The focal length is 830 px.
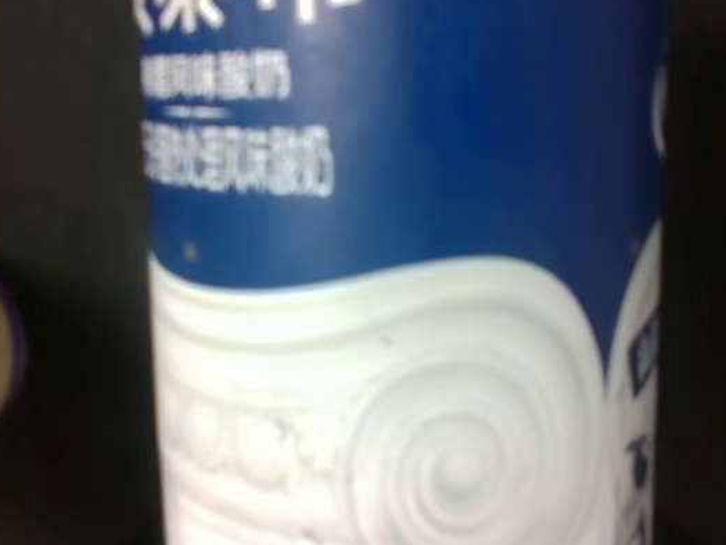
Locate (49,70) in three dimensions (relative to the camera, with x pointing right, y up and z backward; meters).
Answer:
(-0.087, 0.056, -0.234)

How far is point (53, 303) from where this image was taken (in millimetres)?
238

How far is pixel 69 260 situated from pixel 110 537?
81 millimetres

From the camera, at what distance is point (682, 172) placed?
0.223m

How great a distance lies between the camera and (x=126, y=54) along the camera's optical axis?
0.233 metres

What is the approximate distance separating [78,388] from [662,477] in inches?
6.51

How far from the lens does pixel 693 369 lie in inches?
8.94

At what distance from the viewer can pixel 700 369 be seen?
0.227 meters

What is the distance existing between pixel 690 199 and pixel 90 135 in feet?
0.538

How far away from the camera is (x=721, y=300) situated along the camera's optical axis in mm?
225

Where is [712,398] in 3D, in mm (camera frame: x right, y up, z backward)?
(94, -34, -227)

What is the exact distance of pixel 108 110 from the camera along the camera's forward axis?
0.234 metres

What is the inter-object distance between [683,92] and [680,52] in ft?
0.034

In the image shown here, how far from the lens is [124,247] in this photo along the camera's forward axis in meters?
0.236
